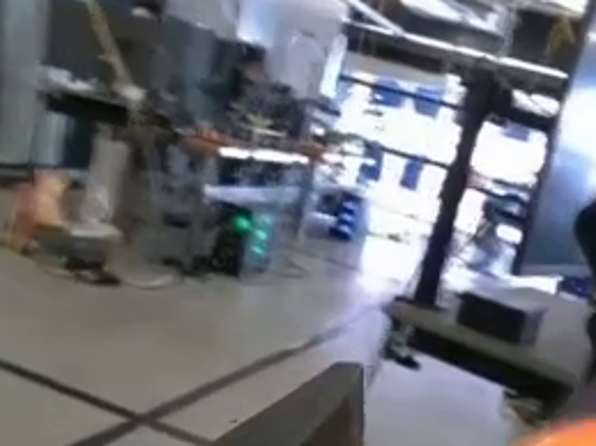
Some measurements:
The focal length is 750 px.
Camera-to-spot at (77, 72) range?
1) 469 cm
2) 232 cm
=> 1
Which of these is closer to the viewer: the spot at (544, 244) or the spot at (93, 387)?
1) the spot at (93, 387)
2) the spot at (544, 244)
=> 2
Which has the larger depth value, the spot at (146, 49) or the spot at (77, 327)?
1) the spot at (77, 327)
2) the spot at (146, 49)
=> 2
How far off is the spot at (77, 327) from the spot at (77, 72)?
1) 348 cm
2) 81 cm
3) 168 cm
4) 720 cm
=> 3
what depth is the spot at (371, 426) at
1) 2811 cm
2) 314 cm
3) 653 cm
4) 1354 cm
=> 2
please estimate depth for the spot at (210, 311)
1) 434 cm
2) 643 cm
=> 1
